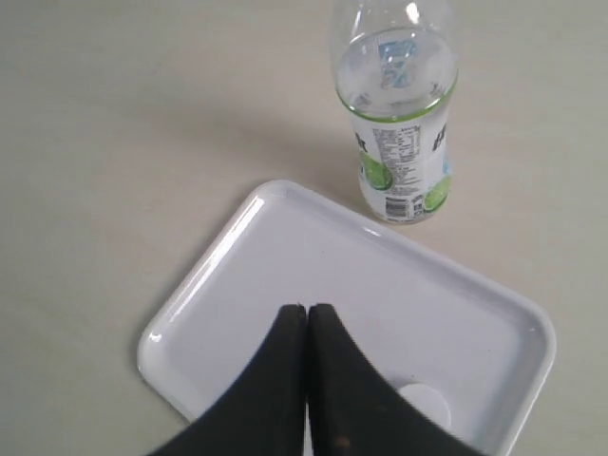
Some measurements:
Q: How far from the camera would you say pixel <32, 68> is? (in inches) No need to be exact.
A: About 24 inches from the camera.
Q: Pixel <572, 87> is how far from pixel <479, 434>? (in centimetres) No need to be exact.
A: 29 centimetres or so.
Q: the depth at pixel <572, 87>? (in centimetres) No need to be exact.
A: It's roughly 41 centimetres from the lens.
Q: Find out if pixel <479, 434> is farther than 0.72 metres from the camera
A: Nope.
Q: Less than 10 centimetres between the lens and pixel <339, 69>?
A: Nope.
